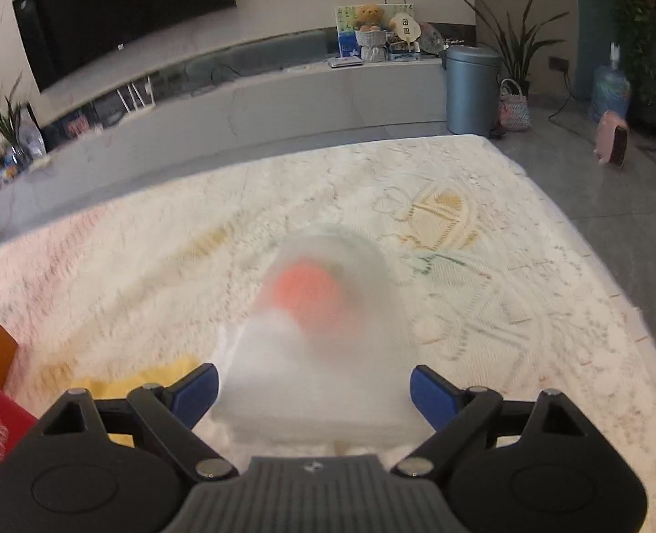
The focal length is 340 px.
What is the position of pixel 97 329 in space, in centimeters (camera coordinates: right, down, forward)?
(-19.9, 5.2, 24.4)

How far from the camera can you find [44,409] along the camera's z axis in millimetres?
187

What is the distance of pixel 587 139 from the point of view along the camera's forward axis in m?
1.338

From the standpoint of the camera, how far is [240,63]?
58.77 inches

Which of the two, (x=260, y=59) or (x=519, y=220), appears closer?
(x=519, y=220)

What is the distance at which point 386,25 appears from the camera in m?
1.335

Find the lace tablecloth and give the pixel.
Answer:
[527, 300]

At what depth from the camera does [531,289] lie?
219mm

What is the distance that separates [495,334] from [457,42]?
71.01 inches

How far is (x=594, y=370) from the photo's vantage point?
15.8cm

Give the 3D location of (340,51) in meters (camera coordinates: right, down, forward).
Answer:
(0.070, -1.078, 1.476)

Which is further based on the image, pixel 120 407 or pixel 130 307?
pixel 130 307

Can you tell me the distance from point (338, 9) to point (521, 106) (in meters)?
0.985

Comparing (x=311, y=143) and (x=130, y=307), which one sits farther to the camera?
(x=311, y=143)

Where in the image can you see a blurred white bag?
(321, 364)

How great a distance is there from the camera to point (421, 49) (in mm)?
1382

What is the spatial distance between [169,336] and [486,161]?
371mm

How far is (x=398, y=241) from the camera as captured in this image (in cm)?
27.2

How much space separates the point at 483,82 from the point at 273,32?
1.001 m
